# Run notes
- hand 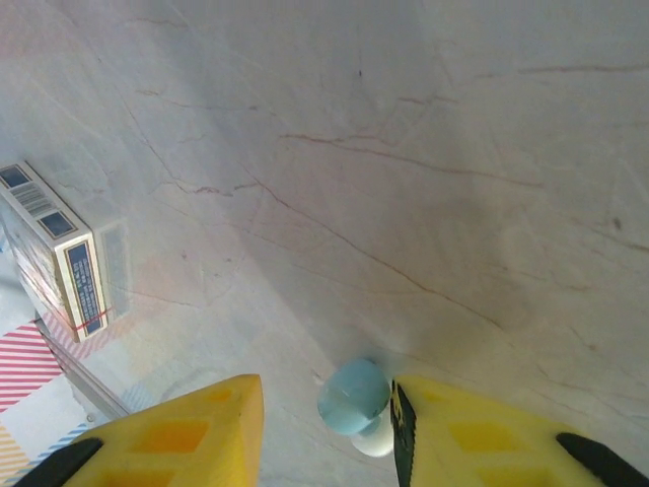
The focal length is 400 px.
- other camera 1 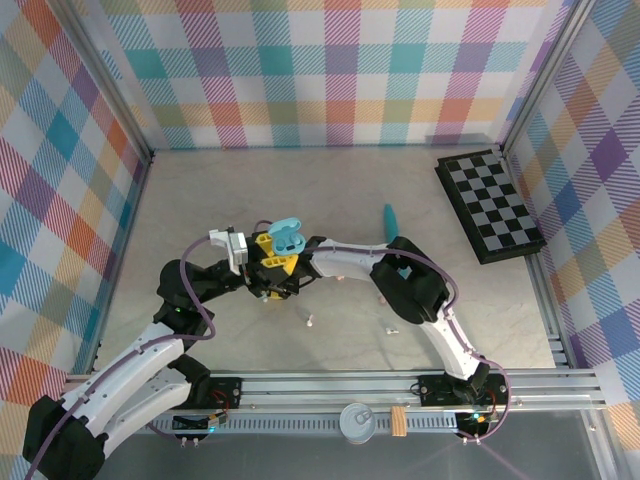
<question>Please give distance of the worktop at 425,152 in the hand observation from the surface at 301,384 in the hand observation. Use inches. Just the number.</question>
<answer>3</answer>
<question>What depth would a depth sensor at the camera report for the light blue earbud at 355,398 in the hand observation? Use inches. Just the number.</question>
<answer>4</answer>
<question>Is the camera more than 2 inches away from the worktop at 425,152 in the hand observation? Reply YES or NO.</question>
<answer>YES</answer>
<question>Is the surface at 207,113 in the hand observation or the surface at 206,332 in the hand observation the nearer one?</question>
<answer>surface at 207,113 in the hand observation</answer>
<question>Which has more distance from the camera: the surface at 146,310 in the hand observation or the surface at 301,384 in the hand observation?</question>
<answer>surface at 146,310 in the hand observation</answer>
